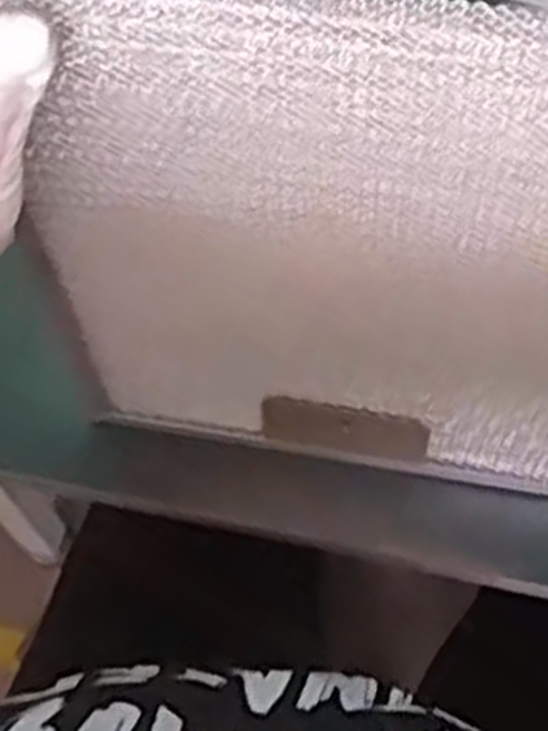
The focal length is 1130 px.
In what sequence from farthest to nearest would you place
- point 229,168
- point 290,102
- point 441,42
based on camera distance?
point 229,168 → point 290,102 → point 441,42

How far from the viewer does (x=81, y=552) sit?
815 millimetres

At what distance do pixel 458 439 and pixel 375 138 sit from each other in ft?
0.766

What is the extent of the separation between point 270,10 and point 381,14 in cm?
3.4

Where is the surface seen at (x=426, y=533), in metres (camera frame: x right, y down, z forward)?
(0.086, 0.094, 0.647)

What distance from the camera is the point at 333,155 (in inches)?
15.45

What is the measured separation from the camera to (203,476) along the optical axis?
64.8cm

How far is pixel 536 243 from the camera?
409mm

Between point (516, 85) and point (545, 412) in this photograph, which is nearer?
point (516, 85)

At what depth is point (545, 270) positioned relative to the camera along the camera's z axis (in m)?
0.423

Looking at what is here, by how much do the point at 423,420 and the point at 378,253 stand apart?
0.151m

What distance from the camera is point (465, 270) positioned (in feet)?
1.421

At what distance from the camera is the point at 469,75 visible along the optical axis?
0.344 metres

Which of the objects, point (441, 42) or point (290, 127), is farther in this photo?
point (290, 127)

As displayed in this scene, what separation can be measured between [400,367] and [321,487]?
147mm

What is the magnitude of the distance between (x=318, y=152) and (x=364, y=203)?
3.0 cm

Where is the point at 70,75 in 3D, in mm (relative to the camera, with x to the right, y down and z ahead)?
(-68, -97, 376)

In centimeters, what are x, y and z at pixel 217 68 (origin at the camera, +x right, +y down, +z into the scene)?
(-1.8, -9.6, 36.3)

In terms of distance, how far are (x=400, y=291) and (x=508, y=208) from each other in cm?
7.3

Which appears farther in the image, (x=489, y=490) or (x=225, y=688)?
(x=489, y=490)

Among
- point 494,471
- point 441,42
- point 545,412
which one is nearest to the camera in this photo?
point 441,42

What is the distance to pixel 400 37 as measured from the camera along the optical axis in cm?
33.7

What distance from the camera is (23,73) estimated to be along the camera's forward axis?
35.3 centimetres
